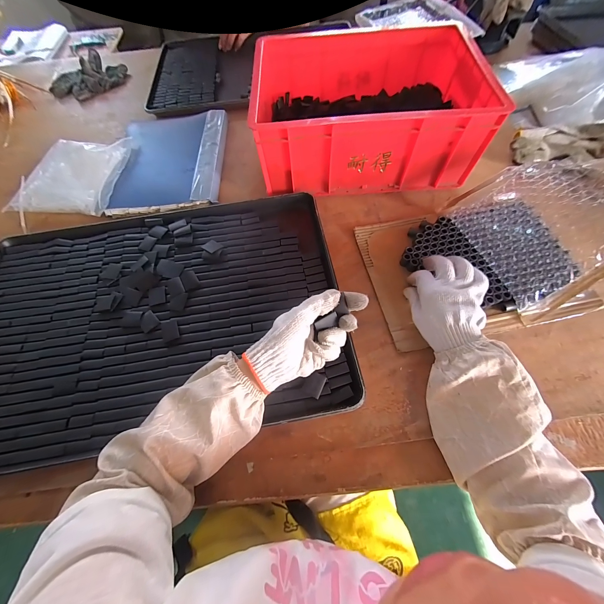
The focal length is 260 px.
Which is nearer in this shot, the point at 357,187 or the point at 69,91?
the point at 357,187

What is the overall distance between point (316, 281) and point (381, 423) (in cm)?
22.5

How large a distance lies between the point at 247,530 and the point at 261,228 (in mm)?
483

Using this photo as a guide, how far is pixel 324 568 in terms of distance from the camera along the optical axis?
0.761 feet

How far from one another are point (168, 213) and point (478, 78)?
0.60 m

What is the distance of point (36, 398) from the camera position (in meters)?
0.36

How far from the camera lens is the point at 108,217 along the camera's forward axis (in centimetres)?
51.1

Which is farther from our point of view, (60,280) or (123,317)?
(60,280)

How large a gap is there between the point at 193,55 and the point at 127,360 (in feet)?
3.22

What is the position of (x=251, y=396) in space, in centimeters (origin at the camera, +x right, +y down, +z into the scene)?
(-5.7, 10.7, 29.0)

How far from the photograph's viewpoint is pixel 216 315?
15.75 inches

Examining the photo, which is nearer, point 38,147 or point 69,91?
point 38,147

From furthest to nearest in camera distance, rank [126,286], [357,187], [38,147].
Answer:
[38,147]
[357,187]
[126,286]

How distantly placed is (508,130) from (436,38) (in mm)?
256

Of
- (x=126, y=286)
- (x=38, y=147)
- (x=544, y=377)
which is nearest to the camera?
(x=544, y=377)

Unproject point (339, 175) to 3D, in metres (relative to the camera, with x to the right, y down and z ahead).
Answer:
(0.071, -0.238, 0.482)

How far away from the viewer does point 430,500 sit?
2.873 feet

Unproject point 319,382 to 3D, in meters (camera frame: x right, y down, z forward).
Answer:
(0.024, 0.109, 0.347)

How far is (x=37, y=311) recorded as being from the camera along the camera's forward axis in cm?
41.3

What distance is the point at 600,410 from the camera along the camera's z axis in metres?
0.34

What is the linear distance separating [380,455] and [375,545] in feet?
0.42

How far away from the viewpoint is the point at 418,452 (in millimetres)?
332

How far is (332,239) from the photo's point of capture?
0.47 m
